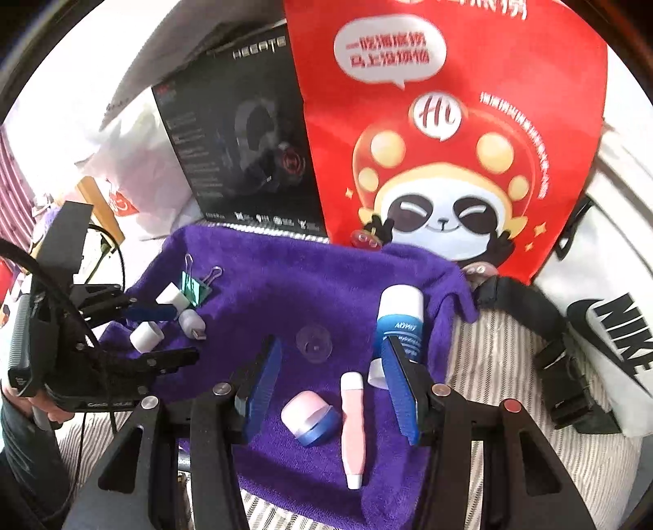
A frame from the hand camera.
Tell me how far into the scene the spot at 362,246 sits, measured from the camera. 245 mm
Can you tell how far the spot at 254,387 is from the camera? 78 mm
So how far away from us is the spot at 375,184 in this picture? 191 mm
Say which is more distant from the camera: the spot at 385,319 or the spot at 200,402. The spot at 385,319
Where along the depth axis is the spot at 425,298, counting from the camera? 201 mm
